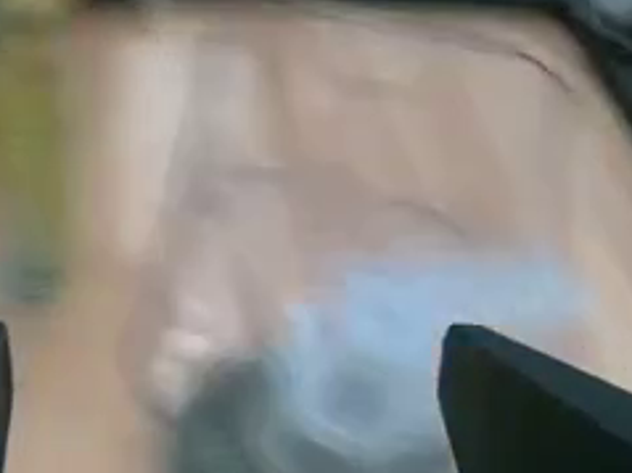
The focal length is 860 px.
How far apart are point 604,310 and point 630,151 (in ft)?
0.46

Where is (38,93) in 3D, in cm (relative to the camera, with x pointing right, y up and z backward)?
(-10.9, 5.6, -32.4)

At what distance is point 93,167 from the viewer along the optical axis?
1.517ft

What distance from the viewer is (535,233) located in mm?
515

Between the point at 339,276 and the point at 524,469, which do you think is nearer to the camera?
the point at 524,469

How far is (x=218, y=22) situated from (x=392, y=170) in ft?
0.53

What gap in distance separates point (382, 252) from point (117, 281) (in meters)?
0.14

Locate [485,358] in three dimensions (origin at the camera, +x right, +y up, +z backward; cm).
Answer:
(1.7, -1.3, -9.8)

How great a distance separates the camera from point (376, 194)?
504mm

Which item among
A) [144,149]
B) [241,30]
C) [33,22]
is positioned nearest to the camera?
[33,22]

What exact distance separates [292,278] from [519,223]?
0.15m

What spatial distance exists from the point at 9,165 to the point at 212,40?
0.25 metres

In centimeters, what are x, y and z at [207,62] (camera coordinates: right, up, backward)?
(-7.0, 11.2, -54.7)

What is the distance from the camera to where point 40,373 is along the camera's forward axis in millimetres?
373

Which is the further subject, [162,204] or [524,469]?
[162,204]

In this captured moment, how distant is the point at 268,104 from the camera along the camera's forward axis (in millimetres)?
534

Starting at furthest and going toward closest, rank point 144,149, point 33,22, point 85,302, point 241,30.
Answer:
point 241,30 → point 144,149 → point 85,302 → point 33,22

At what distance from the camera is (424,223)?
0.50 metres

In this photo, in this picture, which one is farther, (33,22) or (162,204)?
(162,204)

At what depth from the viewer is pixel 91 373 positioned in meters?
0.38

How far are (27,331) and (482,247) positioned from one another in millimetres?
252

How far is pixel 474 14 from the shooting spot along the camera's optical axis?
0.65 metres

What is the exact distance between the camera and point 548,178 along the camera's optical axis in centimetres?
55.1
